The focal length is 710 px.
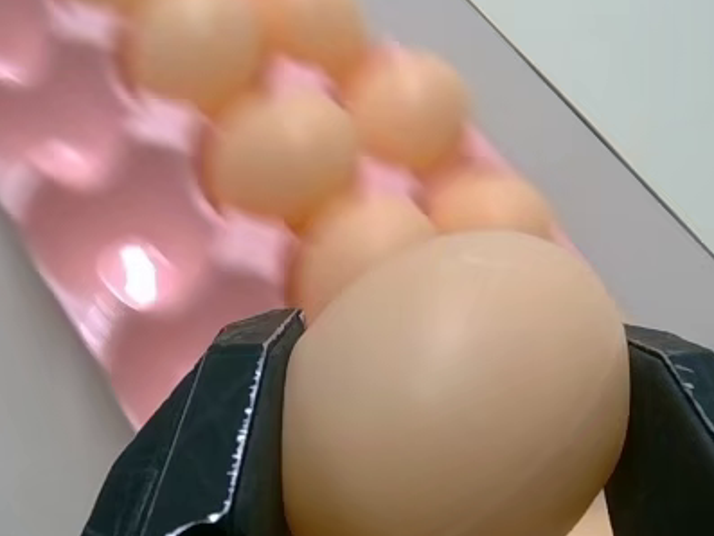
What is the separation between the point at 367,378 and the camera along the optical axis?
7.5 cm

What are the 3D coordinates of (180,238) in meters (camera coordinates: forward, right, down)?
(0.187, -0.046, -0.008)

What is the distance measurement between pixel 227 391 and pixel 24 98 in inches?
6.62

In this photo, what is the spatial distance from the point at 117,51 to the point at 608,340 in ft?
0.61

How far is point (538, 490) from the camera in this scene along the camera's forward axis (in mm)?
73

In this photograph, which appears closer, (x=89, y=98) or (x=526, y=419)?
(x=526, y=419)

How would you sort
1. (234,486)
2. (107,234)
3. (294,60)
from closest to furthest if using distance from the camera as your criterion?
(234,486)
(107,234)
(294,60)

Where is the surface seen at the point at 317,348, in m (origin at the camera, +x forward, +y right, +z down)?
(0.082, -0.004, 0.009)

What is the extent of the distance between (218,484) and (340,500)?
0.053 ft

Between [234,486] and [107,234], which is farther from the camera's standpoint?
[107,234]

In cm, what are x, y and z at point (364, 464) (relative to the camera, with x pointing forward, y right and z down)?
(7.2, 0.1, 2.0)

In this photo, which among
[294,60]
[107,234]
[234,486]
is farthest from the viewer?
[294,60]

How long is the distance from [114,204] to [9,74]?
6.4 cm

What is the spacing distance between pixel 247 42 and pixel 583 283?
0.541 ft

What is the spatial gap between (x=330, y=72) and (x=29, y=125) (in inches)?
3.64

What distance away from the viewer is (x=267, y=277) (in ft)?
0.61

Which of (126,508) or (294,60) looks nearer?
(126,508)

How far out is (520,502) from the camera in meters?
0.07

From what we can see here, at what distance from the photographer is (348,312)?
0.08 m

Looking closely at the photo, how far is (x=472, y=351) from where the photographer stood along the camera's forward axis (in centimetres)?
7.4

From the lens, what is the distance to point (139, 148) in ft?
0.64

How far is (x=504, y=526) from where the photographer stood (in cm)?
7.3

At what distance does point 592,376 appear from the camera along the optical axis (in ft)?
0.25
